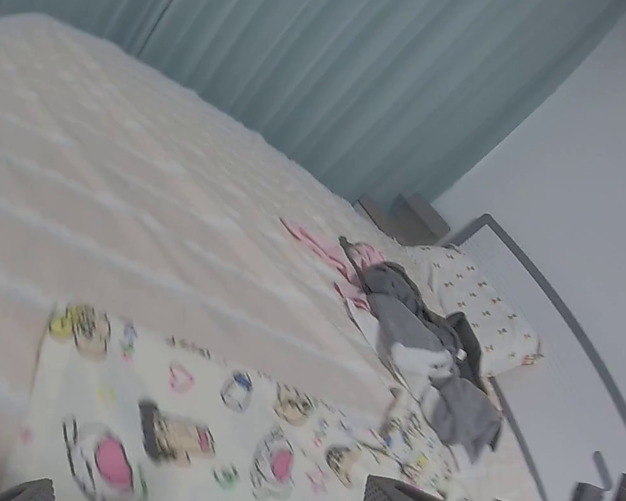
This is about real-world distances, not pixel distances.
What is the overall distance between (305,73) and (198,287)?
1.236m

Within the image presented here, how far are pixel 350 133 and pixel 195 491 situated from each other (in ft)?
5.177

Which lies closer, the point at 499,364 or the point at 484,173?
the point at 499,364

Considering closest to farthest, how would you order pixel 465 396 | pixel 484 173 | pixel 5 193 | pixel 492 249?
pixel 5 193, pixel 465 396, pixel 492 249, pixel 484 173

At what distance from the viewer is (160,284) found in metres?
0.278

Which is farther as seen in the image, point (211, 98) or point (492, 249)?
point (492, 249)

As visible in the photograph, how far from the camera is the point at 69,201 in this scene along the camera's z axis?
260 millimetres

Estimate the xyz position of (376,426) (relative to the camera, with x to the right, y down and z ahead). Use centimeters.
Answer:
(8.9, 21.0, 38.5)

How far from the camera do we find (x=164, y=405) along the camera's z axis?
19.4 cm

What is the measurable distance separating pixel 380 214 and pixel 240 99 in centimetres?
98.2

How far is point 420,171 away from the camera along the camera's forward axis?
1.913 m

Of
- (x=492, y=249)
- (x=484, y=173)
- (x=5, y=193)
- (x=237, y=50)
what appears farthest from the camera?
(x=484, y=173)

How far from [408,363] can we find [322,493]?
0.341m

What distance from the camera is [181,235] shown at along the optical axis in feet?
1.177

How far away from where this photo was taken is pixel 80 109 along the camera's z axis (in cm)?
39.8

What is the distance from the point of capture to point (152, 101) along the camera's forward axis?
63.5cm

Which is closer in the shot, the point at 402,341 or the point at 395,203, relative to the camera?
the point at 402,341

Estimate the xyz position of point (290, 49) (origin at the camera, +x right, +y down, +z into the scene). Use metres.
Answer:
(-0.046, -0.765, 1.217)

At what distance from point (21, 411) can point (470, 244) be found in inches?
78.58

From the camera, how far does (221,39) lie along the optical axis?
109.4cm

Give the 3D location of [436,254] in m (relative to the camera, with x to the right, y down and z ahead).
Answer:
(0.571, 0.005, 1.572)

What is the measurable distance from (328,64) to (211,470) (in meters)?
1.444

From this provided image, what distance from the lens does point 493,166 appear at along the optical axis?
1.912 m
